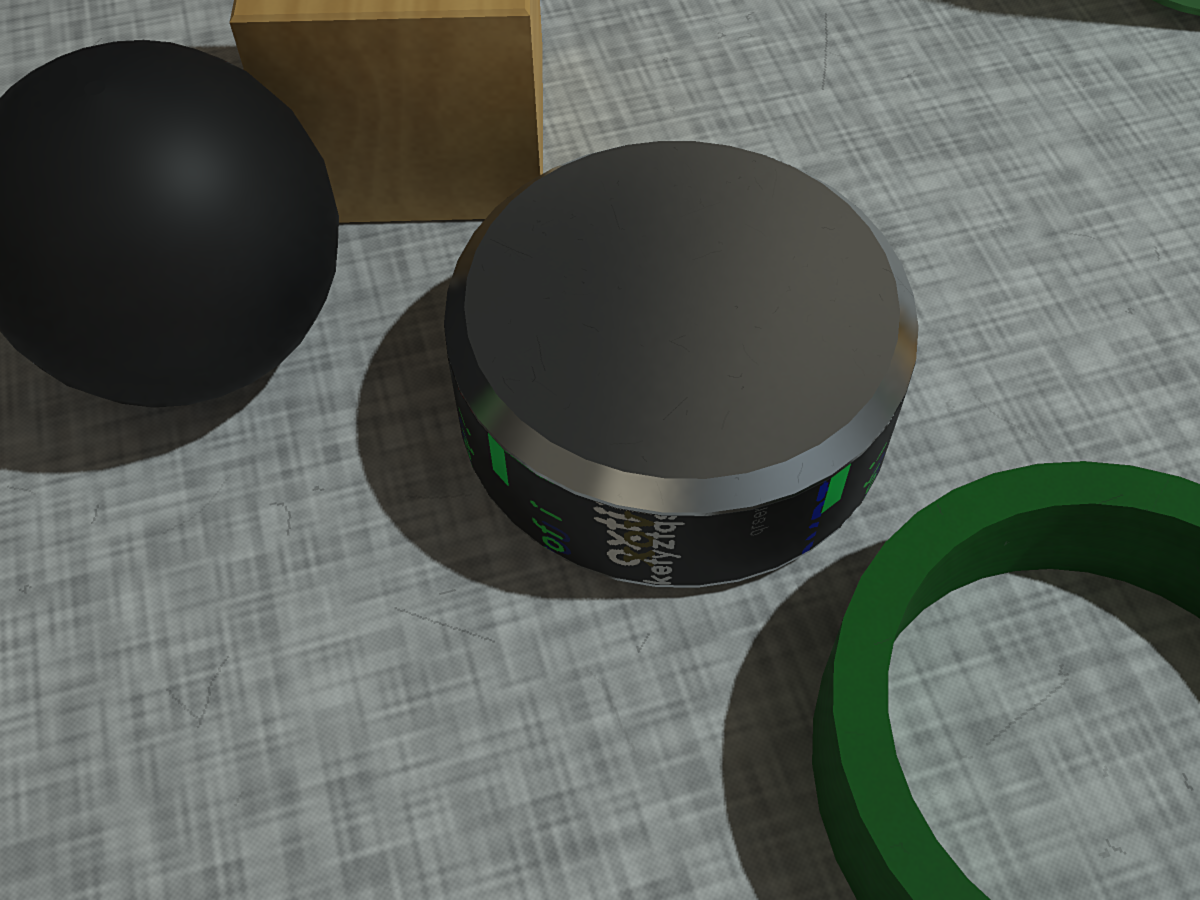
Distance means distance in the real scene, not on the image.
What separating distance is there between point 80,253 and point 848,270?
0.13 meters

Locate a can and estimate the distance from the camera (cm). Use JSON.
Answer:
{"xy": [678, 360], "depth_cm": 21.5}

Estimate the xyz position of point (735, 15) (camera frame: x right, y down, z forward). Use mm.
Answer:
(34, -110, 317)

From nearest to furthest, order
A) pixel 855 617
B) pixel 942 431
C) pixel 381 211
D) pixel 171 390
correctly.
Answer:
pixel 855 617 → pixel 171 390 → pixel 942 431 → pixel 381 211

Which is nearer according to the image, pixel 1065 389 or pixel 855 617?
pixel 855 617

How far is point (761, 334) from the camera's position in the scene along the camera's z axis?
8.59 inches

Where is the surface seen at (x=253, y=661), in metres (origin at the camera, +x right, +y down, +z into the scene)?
(-0.062, 0.038, 0.224)

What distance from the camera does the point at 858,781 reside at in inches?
7.36

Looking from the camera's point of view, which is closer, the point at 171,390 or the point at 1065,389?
the point at 171,390

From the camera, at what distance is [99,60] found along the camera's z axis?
0.695ft

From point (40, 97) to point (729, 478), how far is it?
5.09 inches

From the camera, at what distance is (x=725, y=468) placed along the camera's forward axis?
0.668ft

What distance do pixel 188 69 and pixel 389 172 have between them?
0.06m

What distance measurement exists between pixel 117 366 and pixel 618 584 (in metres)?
0.10

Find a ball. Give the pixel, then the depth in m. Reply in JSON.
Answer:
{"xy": [158, 224], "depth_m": 0.204}

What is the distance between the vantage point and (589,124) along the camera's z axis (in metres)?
0.30

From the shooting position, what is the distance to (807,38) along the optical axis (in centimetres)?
31.2

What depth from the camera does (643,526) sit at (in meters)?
0.21

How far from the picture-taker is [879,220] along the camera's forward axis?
0.28m
